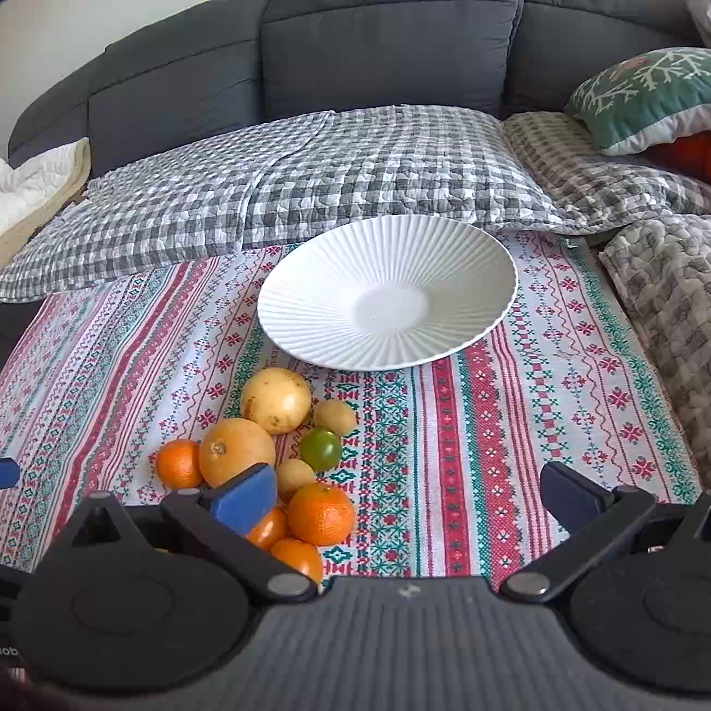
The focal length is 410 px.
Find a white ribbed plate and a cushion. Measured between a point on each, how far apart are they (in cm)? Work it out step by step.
White ribbed plate: at (388, 292), depth ≈ 36.5 cm
Cushion: at (655, 97), depth ≈ 34.4 cm
Offset in the image plane ≈ 41.7 cm
Depth offset = 36.5 - 34.4 = 2.1 cm
Total distance = sqrt(offset in the image plane^2 + depth offset^2) = sqrt(41.7^2 + 2.1^2) = 41.8 cm
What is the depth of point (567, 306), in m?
0.341
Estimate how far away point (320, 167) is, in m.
0.470
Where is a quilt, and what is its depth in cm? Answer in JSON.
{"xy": [132, 363], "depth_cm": 33.2}
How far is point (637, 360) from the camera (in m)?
0.274
